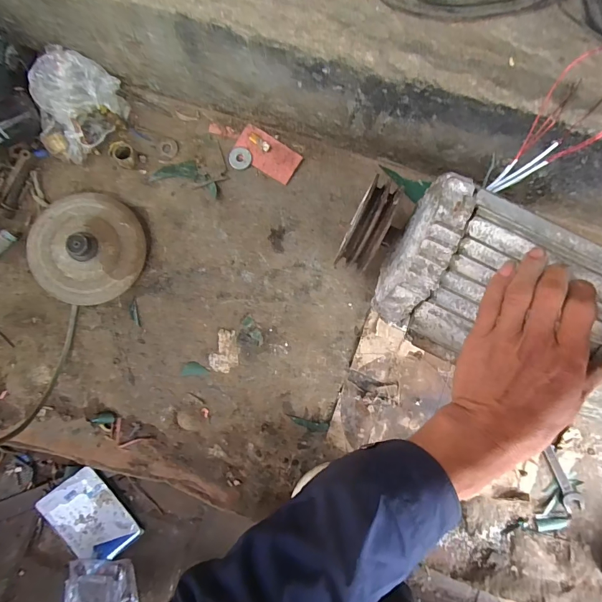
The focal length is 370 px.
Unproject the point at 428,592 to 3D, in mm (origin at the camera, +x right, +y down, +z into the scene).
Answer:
(225, 513, 645)

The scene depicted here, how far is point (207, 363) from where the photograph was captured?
1.619ft

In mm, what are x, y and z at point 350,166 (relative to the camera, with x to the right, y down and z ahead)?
(70, -191, 519)

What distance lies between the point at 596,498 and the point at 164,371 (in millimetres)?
605

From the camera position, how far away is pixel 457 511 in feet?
0.886

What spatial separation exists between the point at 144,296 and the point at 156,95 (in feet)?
0.908

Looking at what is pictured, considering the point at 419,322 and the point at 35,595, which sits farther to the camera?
the point at 35,595

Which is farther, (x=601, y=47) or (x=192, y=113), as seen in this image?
(x=192, y=113)

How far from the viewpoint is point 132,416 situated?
0.491 m

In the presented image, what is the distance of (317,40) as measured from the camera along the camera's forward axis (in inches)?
13.92

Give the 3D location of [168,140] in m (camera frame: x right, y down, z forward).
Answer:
(-0.184, -0.222, 0.507)

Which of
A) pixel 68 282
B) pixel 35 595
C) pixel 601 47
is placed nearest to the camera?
pixel 601 47

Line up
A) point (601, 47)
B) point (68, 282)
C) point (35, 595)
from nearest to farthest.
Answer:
point (601, 47) < point (68, 282) < point (35, 595)

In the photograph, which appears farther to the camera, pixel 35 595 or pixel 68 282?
pixel 35 595

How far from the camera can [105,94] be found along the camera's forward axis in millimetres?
460

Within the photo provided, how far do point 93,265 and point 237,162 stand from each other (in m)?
0.234

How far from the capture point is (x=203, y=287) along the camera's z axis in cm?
49.7

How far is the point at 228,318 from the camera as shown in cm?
49.6

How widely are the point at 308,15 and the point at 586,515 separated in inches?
27.20

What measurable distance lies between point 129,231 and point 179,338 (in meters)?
0.156

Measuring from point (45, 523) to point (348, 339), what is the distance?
24.16 inches

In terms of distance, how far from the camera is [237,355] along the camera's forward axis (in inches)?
19.47

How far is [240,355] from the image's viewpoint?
49.5 centimetres
